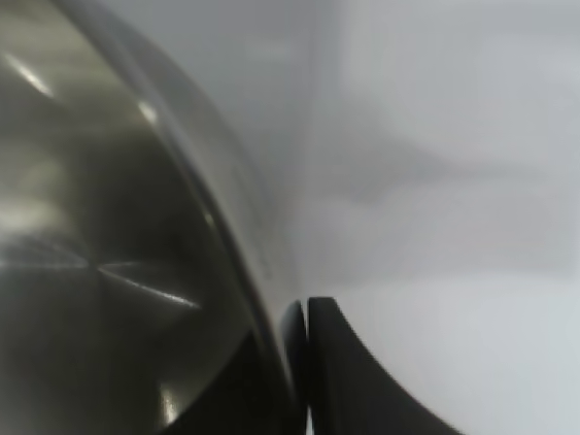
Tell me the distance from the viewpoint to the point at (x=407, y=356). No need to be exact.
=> 19 cm
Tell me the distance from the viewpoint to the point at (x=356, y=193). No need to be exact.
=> 19 cm
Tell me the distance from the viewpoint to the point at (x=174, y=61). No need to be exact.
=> 21 cm
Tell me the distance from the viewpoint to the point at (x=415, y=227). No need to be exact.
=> 18 cm
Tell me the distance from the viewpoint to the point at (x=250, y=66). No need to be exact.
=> 20 cm
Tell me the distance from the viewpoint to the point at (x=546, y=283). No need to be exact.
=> 17 cm
